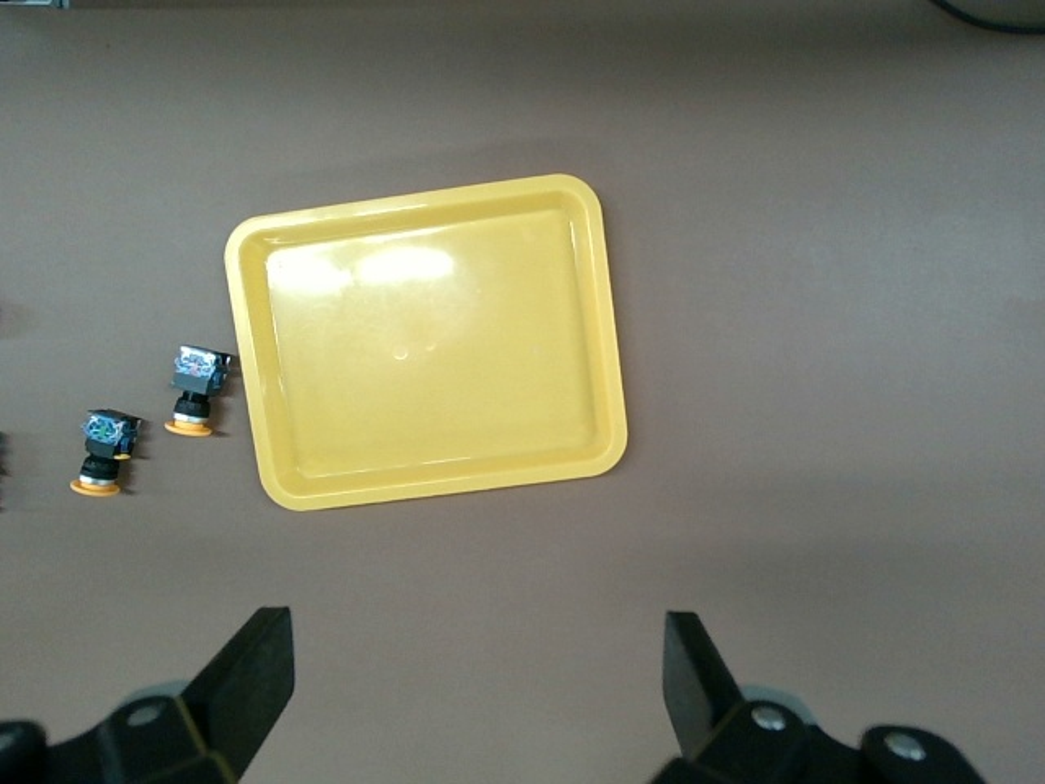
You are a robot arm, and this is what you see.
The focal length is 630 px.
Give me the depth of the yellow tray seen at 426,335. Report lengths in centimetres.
58.4
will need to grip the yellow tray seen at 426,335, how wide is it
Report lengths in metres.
0.332
